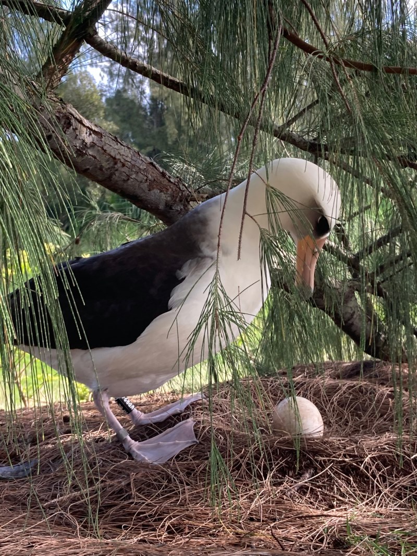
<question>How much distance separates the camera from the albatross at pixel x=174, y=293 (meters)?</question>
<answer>Approx. 1.414 meters</answer>
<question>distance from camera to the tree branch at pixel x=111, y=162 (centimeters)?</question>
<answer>Approx. 148.9 centimeters</answer>
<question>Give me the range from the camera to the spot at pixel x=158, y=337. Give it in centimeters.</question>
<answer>Approx. 142.4 centimeters</answer>
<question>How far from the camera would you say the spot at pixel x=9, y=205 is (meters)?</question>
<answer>Approx. 0.912 meters</answer>
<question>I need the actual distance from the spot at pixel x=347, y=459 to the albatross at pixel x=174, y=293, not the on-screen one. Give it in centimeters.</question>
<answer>Approx. 38.1 centimeters</answer>
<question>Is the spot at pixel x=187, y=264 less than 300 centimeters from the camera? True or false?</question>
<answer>True</answer>
